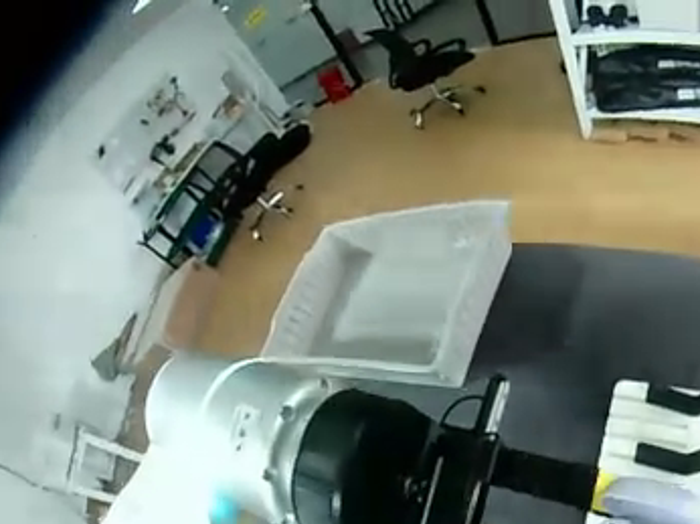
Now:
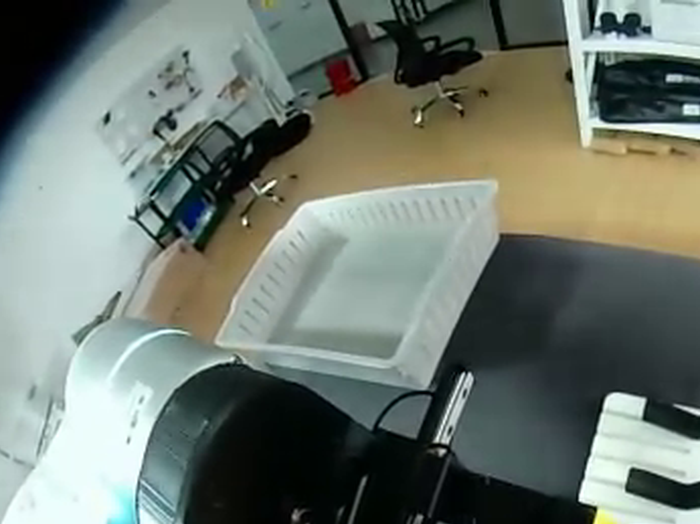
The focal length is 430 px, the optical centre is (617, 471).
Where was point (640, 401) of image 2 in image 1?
[643, 386]
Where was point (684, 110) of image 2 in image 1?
[679, 95]
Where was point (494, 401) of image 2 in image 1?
[523, 392]
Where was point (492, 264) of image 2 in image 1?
[508, 272]
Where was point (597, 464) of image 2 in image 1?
[611, 441]
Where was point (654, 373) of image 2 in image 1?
[657, 359]
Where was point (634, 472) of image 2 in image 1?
[641, 446]
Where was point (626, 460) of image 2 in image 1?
[634, 436]
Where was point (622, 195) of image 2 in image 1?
[625, 183]
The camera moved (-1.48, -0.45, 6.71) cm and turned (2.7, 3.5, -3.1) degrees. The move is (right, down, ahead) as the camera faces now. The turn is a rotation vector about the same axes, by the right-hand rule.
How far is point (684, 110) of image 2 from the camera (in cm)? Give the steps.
Match in image 1: (679, 95)
Lens distortion: too large to triangulate
Depth by eye ≈ 131.6 cm
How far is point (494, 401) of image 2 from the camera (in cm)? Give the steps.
Match in image 1: (523, 392)
Lens distortion: small
With the camera's turn undone = (523, 392) rotated by (-2.7, -3.5, 3.1) degrees = (500, 406)
Shift in x = 500 − 494 = 6 px, too small to triangulate
Depth by eye ≈ 38.1 cm
